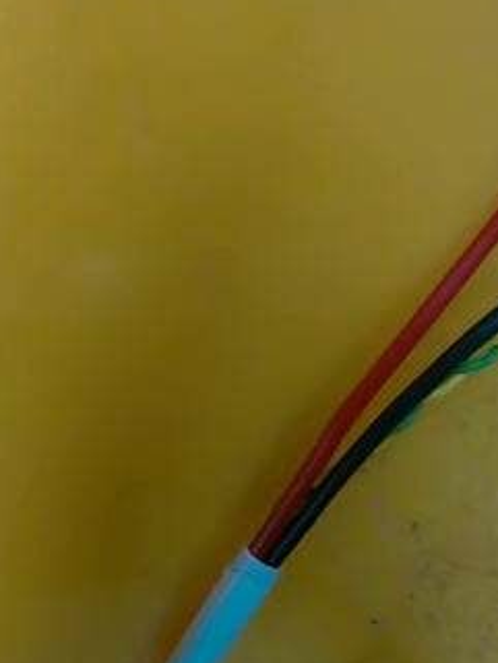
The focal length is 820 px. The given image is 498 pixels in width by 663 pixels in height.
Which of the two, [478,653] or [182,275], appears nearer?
[182,275]

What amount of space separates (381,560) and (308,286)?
0.034 metres

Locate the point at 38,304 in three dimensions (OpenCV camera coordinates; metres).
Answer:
(-0.021, -0.003, 0.080)

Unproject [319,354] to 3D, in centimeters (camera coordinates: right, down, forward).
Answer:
(0.7, 0.2, 8.4)

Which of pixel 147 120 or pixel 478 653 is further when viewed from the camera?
pixel 478 653

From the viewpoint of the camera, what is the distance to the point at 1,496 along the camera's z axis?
8.7 centimetres

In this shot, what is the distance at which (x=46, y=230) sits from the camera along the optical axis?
0.252ft

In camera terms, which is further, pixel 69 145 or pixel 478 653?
pixel 478 653

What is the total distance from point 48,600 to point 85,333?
3.4 cm

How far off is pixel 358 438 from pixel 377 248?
0.065ft

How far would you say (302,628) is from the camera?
0.320 feet

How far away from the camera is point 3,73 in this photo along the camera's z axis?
71 millimetres

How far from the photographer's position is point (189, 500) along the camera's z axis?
8.9 cm

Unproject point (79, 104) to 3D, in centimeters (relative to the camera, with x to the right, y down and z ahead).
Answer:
(-1.5, -2.1, 7.3)

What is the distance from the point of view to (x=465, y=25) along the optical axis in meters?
0.073

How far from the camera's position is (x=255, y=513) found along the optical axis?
9.1 cm

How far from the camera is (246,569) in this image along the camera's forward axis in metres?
0.089

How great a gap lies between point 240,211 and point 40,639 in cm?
5.6

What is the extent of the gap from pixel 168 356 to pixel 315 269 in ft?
0.056

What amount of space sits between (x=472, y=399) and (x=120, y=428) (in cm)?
3.7

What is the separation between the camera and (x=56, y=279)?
0.079 metres
